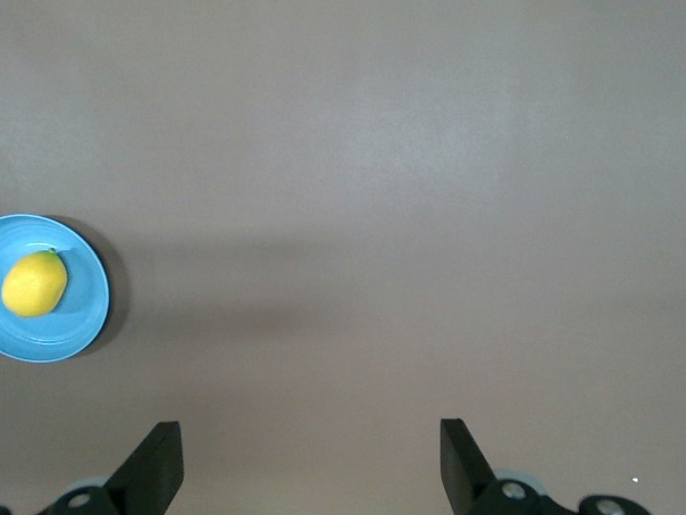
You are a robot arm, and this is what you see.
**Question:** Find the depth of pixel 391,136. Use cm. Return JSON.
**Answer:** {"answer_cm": 56.6}

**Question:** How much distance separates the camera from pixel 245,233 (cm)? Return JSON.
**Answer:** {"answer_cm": 58.3}

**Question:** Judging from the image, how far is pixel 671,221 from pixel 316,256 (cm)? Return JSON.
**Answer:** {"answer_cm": 48.1}

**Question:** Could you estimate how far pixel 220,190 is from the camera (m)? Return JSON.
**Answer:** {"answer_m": 0.574}

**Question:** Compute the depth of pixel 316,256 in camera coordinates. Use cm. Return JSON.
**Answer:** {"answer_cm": 59.0}

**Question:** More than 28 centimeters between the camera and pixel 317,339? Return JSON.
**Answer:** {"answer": true}

